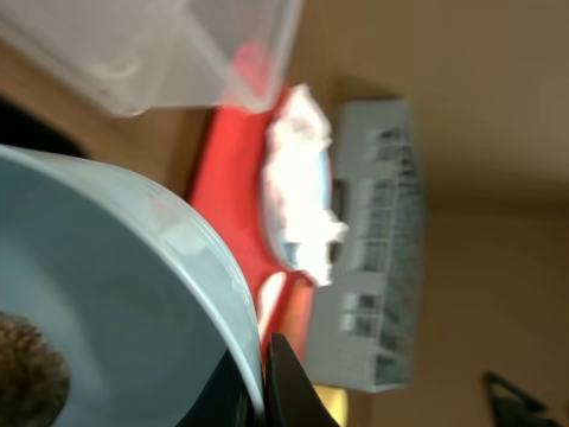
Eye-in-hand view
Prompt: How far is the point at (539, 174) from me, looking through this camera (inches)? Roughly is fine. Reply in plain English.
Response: From the lens, the point at (539, 174) is about 33 inches away.

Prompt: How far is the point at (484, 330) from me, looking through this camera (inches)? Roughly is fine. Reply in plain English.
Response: From the lens, the point at (484, 330) is about 40 inches away.

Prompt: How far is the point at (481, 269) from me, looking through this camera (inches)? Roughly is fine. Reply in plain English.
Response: From the lens, the point at (481, 269) is about 41 inches away.

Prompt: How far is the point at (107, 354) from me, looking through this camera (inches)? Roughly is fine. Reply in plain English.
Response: From the lens, the point at (107, 354) is about 5 inches away.

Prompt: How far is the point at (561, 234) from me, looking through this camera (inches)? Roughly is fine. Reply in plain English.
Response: From the lens, the point at (561, 234) is about 40 inches away.

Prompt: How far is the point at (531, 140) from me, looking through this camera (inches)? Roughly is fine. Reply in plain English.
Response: From the lens, the point at (531, 140) is about 29 inches away.

